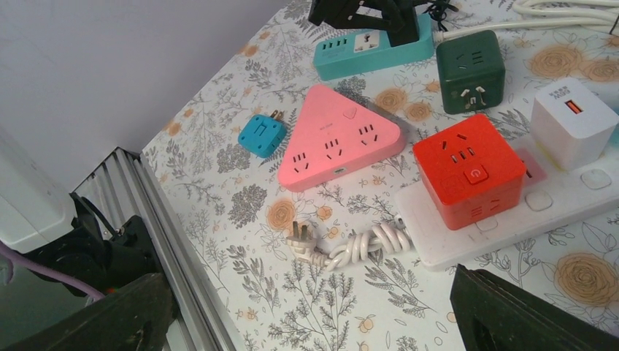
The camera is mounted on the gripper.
In three-dimensional space, how far apart are the spot at 329,232 and the spot at 98,333?
a) 29.1 centimeters
b) 16.0 centimeters
a) 29.1 centimeters
Along the viewing direction, how far away is the spot at 137,131?
a) 100.2 centimeters
b) 63.5 centimeters
c) 40.3 centimeters
d) 158.0 centimeters
b) 63.5 centimeters
Please compute the straight-line distance between the spot at 137,131 and the spot at 501,30.
a) 402.7 centimeters
b) 64.4 centimeters
c) 118.6 centimeters
d) 218.6 centimeters
b) 64.4 centimeters
